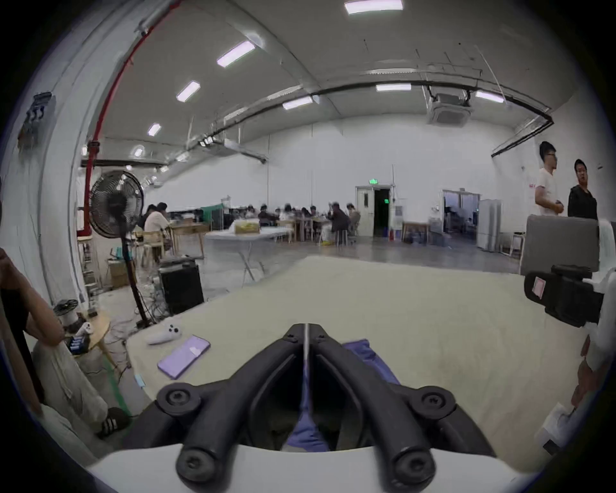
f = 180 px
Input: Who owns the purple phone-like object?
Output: Can't tell from the photo
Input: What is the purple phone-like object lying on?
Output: The pale table surface
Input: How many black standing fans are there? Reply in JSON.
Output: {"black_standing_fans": 1}
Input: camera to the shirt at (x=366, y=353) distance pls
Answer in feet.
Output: 1.3
